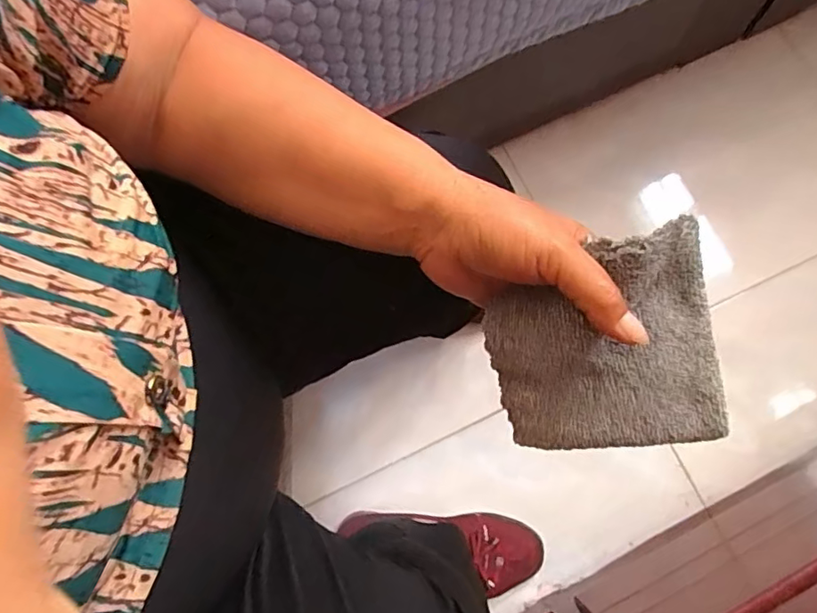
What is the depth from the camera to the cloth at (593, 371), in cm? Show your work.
Edge pixels: (484, 349), (710, 315)
Real span parallel to the image plane ≈ 12.2 cm
Apparent span = √((710 - 484)² + (349 - 315)²) = 229 px
Focal length ≈ 540 px
Distance from the camera = focal length · real span / apparent span = 540 · 12.2 / 229 = 28.8 cm
